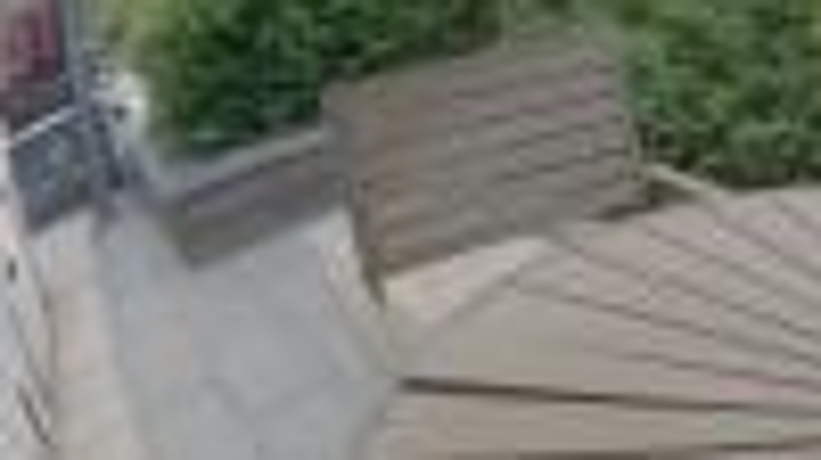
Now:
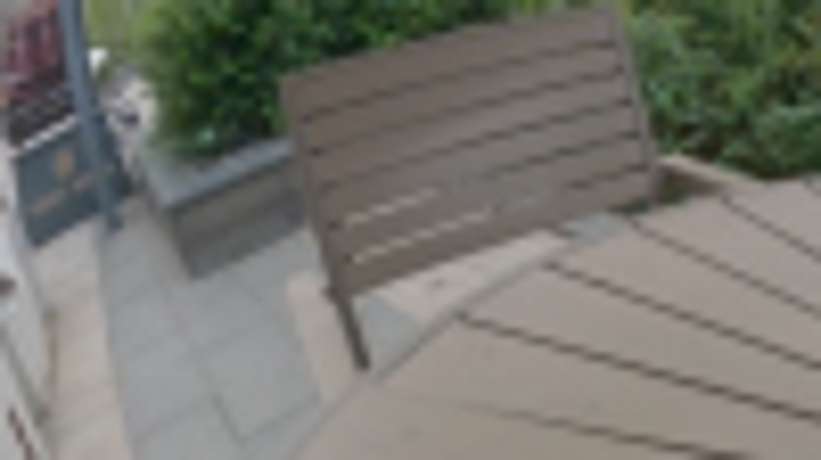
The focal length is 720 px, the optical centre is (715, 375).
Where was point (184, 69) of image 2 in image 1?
[187, 68]
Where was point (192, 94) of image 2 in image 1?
[194, 92]
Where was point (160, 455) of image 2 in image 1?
[166, 433]
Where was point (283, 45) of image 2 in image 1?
[283, 47]
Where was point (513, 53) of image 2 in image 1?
[523, 75]
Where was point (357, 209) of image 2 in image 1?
[388, 205]
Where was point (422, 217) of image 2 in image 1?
[444, 214]
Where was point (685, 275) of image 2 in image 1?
[674, 259]
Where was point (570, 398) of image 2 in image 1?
[598, 335]
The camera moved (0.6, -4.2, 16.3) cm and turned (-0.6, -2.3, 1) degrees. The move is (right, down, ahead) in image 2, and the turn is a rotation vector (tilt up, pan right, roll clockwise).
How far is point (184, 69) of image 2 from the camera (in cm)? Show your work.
Same point in image 1: (187, 68)
Lens distortion: too large to triangulate
Depth ≈ 219.9 cm
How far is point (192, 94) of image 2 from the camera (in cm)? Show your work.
Same point in image 1: (194, 92)
Lens distortion: too large to triangulate
Depth ≈ 230.1 cm
